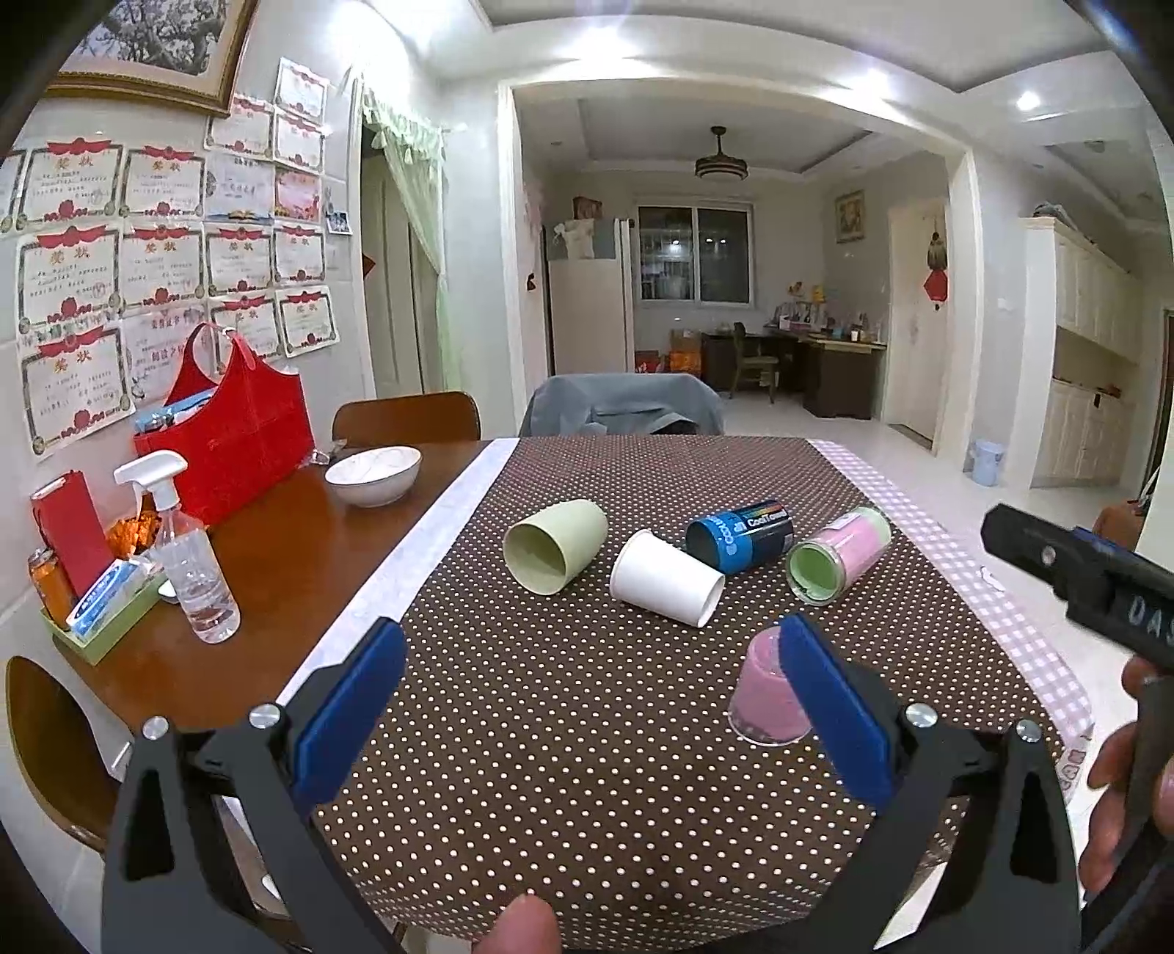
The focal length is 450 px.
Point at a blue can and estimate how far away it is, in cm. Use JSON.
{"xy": [731, 541], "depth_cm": 42.5}
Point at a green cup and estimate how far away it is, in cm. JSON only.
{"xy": [577, 525], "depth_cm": 45.0}
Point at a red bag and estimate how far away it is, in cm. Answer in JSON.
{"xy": [250, 435], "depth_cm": 70.3}
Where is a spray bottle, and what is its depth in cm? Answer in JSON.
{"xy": [218, 624], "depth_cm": 35.2}
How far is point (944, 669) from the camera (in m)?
0.285
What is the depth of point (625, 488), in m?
0.677
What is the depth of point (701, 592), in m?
0.363
